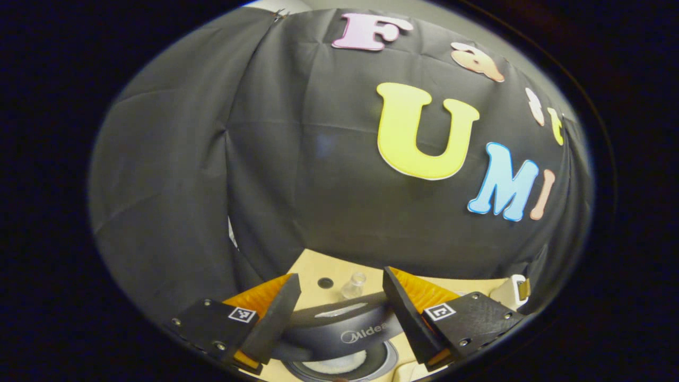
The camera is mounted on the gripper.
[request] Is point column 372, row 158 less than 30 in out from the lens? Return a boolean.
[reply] true
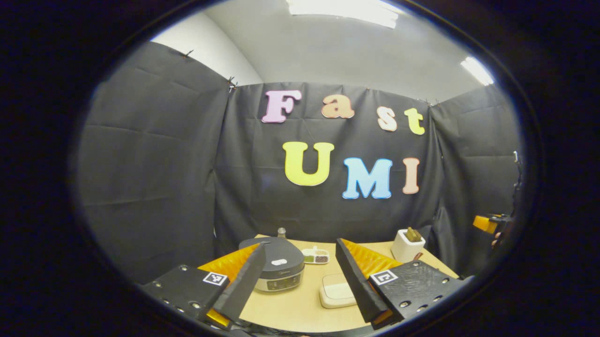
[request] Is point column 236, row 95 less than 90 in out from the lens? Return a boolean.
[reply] true
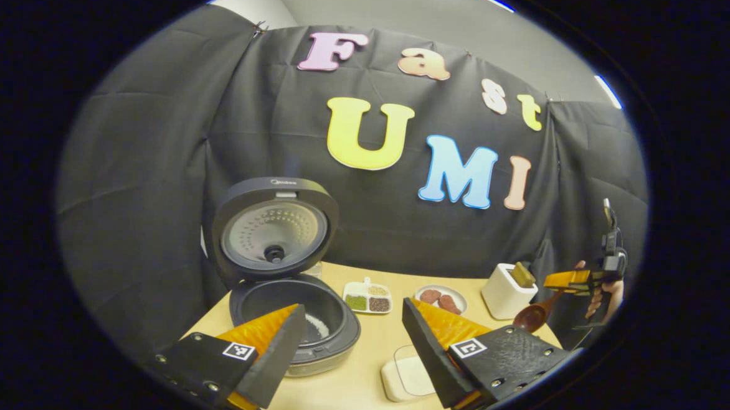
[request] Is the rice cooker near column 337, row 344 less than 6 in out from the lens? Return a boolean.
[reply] false
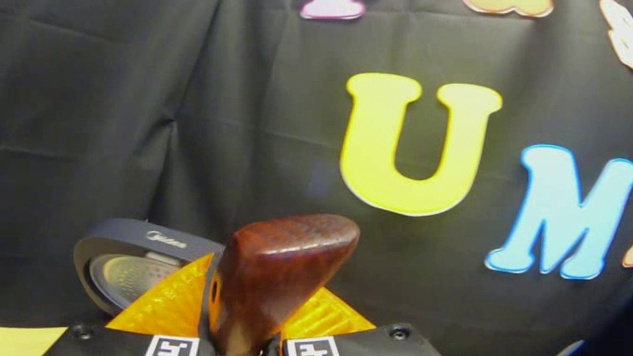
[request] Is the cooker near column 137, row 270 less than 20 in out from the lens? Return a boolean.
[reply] true
